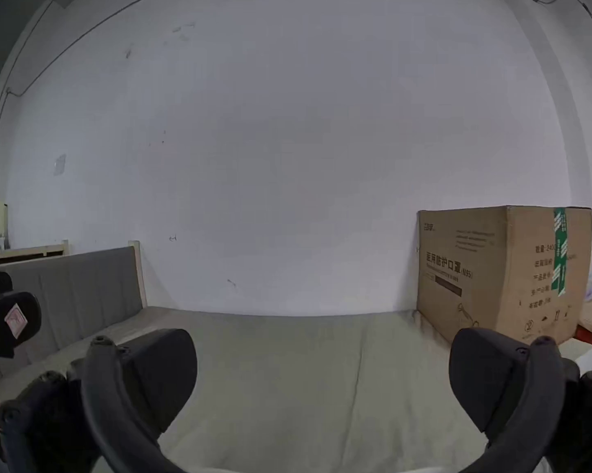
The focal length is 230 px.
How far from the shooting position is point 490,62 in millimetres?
830

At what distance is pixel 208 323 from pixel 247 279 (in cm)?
28.4

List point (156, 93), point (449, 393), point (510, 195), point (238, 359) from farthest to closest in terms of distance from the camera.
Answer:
1. point (156, 93)
2. point (510, 195)
3. point (238, 359)
4. point (449, 393)

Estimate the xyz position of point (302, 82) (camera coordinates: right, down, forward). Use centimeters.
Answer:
(1.7, -78.1, 100.5)

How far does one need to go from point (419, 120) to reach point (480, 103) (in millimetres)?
471

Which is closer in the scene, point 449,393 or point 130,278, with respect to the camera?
point 449,393

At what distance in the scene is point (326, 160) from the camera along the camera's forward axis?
102.6cm

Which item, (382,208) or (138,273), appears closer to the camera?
(382,208)

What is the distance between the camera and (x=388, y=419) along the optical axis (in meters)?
0.393

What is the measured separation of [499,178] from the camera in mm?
916

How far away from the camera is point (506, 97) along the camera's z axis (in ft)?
2.777

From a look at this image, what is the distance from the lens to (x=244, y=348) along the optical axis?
78.5cm

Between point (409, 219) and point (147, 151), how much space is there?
1.470 m

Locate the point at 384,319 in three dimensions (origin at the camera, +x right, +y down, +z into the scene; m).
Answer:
(0.396, 0.383, 0.963)

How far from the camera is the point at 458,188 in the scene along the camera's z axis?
0.957 meters

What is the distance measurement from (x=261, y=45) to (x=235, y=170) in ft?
2.480

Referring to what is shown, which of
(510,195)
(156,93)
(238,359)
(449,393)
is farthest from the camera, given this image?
(156,93)

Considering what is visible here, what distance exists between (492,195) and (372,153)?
72.5 centimetres

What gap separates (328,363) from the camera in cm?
67.2

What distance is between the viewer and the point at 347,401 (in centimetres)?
48.2

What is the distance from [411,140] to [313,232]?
2.174ft

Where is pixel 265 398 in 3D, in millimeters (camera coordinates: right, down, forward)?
(-89, 423, 512)

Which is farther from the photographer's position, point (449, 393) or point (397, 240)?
point (397, 240)
